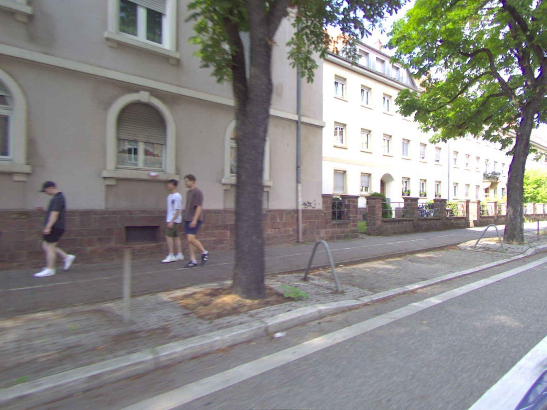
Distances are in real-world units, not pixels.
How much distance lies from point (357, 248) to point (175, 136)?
239 inches

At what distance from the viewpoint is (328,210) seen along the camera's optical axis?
40.0ft

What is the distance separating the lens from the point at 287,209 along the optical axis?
1093 cm

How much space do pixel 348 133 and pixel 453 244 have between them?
38.6ft

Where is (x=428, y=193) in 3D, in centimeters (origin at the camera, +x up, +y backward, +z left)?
(98, -2863, -1326)

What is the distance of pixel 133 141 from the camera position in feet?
27.2

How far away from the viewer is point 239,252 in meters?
9.24

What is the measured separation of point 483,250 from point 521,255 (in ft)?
3.64

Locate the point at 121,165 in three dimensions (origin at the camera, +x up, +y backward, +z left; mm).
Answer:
(902, -8093, 3562)

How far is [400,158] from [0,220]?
24722mm

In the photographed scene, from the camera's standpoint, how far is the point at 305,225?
11446 millimetres

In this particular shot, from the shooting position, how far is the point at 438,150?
30091 mm

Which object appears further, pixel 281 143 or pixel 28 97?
pixel 281 143

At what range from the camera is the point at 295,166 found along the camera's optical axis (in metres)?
11.2

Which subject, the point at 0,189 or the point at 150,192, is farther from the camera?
the point at 150,192

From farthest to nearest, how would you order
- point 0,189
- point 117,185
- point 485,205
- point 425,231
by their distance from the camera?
1. point 485,205
2. point 425,231
3. point 117,185
4. point 0,189

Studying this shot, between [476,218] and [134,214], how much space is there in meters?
20.4

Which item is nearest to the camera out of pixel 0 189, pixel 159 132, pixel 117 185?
pixel 0 189

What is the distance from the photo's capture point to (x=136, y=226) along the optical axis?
8191 millimetres

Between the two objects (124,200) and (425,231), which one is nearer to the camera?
(124,200)

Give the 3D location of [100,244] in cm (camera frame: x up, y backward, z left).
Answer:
(-82, -757, 378)

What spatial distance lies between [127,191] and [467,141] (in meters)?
34.9

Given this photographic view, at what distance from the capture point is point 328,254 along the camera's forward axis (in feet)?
29.7
